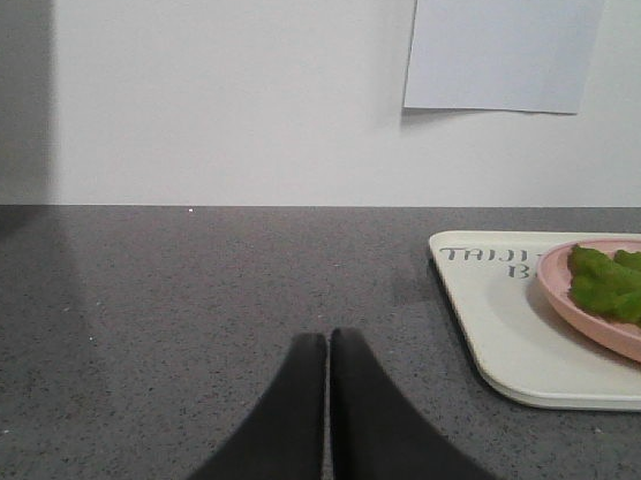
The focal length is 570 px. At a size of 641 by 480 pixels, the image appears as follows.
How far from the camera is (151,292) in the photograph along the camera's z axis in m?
0.44

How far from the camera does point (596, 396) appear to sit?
312 millimetres

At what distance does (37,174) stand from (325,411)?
60.6 centimetres

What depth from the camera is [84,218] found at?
24.06 inches

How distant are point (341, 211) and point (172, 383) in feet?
1.18

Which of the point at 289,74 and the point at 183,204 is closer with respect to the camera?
the point at 289,74

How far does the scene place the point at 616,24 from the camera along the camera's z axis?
1.999 ft

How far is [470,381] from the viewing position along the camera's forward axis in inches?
13.28

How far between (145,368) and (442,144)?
435mm

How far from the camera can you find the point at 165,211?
639mm

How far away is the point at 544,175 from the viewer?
0.67m

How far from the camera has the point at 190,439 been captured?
11.25 inches

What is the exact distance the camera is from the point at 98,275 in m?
0.47

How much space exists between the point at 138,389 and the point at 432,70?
1.481 feet

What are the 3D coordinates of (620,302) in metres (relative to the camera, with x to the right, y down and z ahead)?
(0.201, 0.042, 0.386)

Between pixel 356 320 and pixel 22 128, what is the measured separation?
17.88 inches

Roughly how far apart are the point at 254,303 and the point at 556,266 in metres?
0.24

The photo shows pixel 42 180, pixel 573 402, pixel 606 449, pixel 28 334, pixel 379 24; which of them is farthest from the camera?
pixel 42 180

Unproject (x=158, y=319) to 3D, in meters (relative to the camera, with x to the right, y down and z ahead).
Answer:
(-0.113, 0.055, 0.401)

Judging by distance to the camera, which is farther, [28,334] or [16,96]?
[16,96]

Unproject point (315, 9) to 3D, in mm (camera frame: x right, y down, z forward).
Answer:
(-6, -243, 595)

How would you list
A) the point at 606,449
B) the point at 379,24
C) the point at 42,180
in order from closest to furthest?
the point at 606,449 → the point at 379,24 → the point at 42,180

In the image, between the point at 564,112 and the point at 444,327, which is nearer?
the point at 444,327
